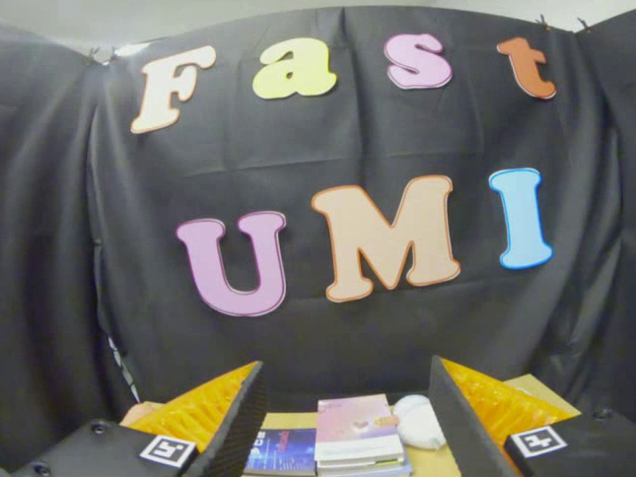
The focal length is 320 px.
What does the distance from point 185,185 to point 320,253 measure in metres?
0.446

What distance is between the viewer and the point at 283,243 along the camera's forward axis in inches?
33.32

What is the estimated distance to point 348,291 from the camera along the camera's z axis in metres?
0.835

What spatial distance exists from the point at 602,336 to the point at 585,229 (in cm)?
44.2

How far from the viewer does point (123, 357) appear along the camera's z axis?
2.871 feet

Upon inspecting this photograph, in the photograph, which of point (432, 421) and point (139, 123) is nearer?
point (432, 421)

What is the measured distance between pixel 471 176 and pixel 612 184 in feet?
1.806

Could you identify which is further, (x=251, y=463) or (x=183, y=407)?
(x=251, y=463)

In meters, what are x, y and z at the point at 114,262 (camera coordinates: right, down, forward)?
(-0.638, 0.082, 0.867)

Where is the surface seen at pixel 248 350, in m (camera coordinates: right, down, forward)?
(-0.204, 0.365, 0.865)

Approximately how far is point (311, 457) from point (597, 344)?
0.981m

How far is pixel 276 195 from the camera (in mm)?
845

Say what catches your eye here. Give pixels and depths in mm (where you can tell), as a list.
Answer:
- black cloth wall (7,221)
- dark blue book (284,452): 540 mm

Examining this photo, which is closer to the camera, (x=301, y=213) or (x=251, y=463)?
(x=251, y=463)

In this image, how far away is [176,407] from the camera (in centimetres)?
9.5

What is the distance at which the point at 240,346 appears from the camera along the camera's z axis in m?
0.866

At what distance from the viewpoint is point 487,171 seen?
80.8cm

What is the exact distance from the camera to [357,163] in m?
0.828
